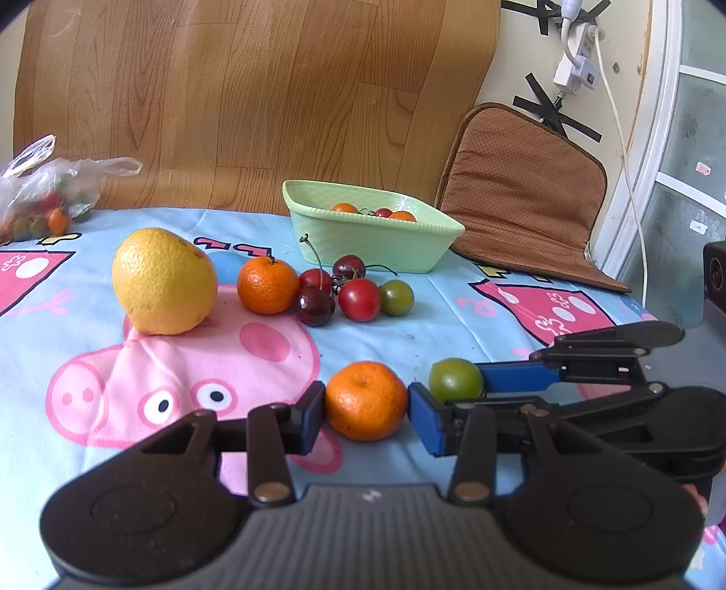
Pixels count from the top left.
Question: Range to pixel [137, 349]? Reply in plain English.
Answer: Looks like 6.3 inches.

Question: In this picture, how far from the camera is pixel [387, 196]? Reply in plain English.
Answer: Roughly 17.1 inches.

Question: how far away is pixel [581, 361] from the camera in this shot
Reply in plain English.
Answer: The camera is 6.4 inches from pixel [581, 361].

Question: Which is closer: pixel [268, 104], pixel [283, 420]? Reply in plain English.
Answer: Should be pixel [283, 420].

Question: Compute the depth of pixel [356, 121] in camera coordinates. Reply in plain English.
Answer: It's roughly 16.5 inches from the lens.

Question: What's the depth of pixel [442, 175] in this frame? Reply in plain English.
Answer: 19.1 inches or so.

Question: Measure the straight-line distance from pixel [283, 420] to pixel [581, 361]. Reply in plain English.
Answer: Looks like 6.2 inches.

